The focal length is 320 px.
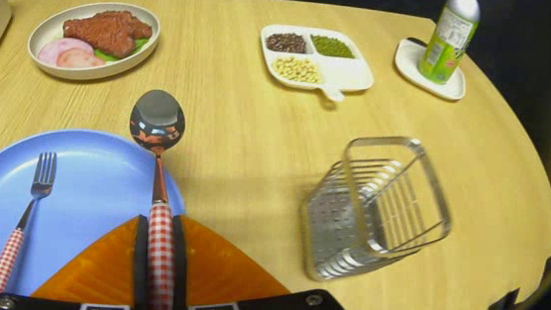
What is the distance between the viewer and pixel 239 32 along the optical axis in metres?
0.470

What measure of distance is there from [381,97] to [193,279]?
1.275 ft

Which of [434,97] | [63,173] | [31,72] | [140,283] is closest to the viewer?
[140,283]

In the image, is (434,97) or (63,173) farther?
(434,97)

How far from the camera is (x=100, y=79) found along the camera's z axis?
0.348 metres

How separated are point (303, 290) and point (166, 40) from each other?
1.356 feet

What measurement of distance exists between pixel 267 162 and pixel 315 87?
13.3cm

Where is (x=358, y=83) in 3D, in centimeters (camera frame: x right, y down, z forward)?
(11.3, -9.9, 41.2)

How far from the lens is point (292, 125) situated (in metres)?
0.359

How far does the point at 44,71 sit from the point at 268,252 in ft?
1.225

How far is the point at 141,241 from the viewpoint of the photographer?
0.117m

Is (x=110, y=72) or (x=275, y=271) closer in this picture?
(x=275, y=271)

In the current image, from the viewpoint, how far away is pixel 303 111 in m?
0.377

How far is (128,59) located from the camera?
0.338 meters

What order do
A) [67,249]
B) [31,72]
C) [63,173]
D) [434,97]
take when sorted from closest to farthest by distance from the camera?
[67,249] → [63,173] → [31,72] → [434,97]

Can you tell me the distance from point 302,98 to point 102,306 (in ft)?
1.166

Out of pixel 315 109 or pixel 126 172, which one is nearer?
pixel 126 172

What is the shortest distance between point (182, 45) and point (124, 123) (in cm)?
18.3

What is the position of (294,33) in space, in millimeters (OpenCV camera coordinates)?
(39, -209, 472)

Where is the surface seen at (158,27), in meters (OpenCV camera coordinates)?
(-0.160, -0.207, 0.401)

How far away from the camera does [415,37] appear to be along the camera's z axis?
57.0 cm

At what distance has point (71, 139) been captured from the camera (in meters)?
0.260

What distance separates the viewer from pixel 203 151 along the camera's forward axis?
0.315 metres
